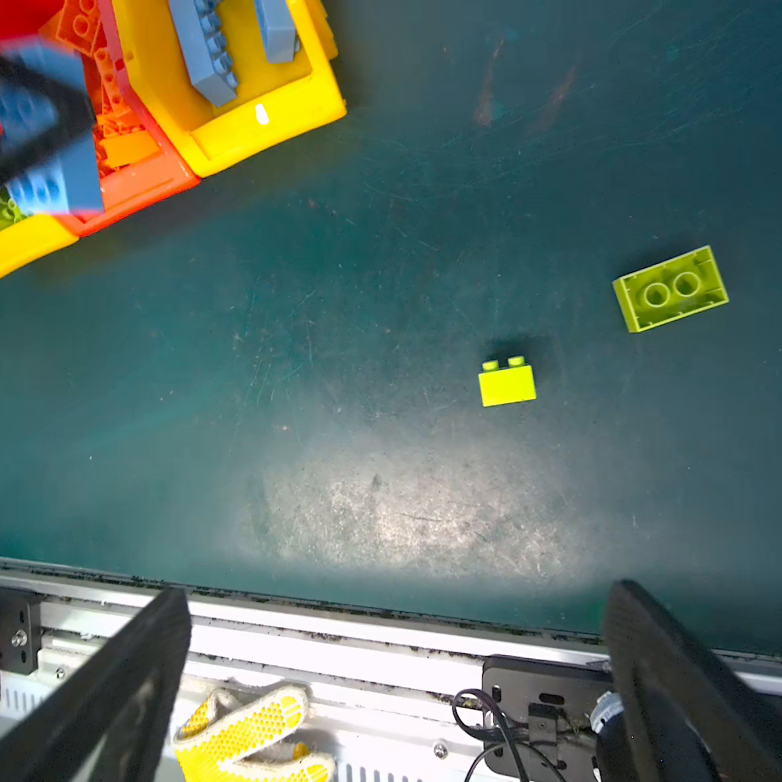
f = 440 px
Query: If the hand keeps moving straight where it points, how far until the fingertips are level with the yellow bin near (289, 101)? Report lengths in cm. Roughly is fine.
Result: Approximately 28cm
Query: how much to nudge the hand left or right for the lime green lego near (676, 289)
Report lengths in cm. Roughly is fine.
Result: Right: 17cm
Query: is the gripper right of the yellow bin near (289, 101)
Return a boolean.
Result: True
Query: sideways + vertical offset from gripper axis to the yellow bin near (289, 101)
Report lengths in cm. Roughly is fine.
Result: Left: 6cm and up: 10cm
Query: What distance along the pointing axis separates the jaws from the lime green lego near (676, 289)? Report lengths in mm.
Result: Approximately 180mm
